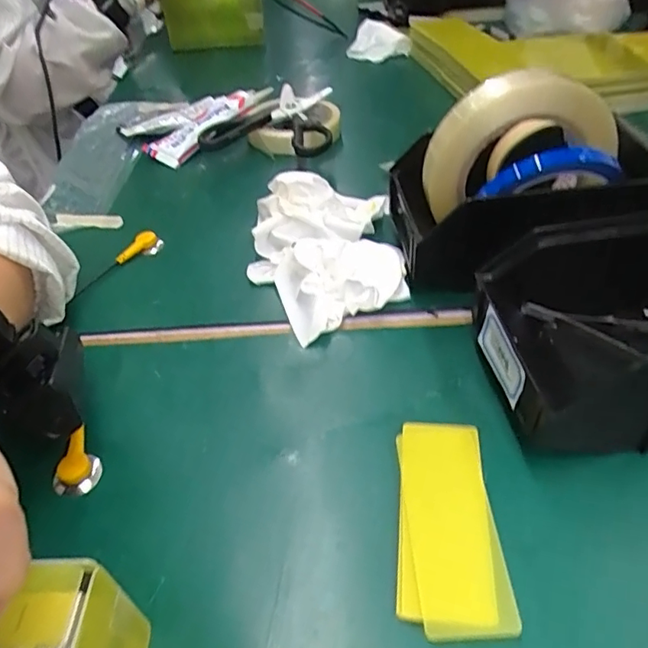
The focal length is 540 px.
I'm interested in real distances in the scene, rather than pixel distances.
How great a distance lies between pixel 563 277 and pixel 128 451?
270 mm

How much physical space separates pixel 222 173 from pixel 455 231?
0.299 meters

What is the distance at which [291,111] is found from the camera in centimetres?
58.8

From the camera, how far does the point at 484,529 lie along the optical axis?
0.818ft

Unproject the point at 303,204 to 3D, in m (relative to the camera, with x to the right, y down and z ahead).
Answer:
(-0.016, -0.094, 0.421)

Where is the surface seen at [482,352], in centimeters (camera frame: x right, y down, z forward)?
(9.3, 1.7, 31.6)

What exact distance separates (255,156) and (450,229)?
0.300 m

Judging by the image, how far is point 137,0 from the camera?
0.712 metres

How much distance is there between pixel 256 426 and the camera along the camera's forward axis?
310mm

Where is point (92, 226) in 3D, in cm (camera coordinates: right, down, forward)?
(-20.8, -8.7, 48.1)

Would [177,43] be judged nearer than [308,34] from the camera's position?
Yes

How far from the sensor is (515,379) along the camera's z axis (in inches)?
10.80

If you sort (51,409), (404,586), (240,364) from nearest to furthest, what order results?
(404,586)
(51,409)
(240,364)

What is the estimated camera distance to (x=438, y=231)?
35.6 cm

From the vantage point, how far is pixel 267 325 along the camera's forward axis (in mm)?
365

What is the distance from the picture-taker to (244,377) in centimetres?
33.7

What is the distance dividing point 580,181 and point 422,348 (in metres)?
0.137

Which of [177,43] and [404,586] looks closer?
[404,586]

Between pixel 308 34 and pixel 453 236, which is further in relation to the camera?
pixel 308 34

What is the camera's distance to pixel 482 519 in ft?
0.832

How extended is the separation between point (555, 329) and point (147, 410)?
25.1 cm

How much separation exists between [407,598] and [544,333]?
0.593ft

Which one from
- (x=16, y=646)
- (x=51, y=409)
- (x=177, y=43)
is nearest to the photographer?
(x=16, y=646)
